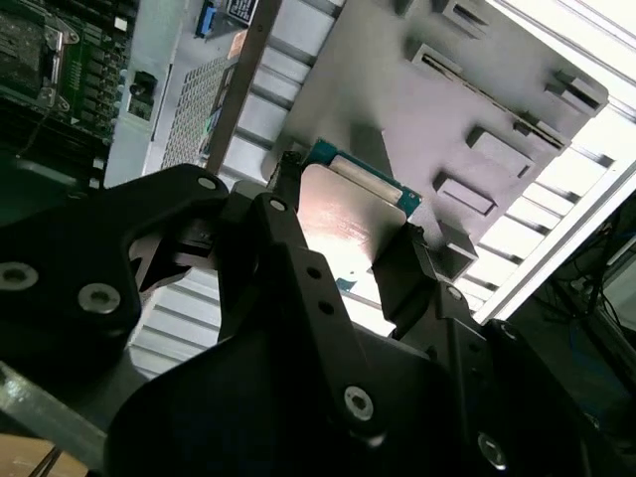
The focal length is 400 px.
Operator: What's the depth of the surface at <268, 362> in this frame (cm)? A rough figure will do.
Robot: Approximately 7 centimeters
Operator: How far is the surface at <373, 405> from me, looking through this camera (cm)? A rough figure will do.
Robot: Approximately 6 centimeters
Operator: What is the distance between the surface at <268, 362> and the surface at <473, 141>, measured point to point (cm)? A rough figure will do.
Robot: Approximately 31 centimeters
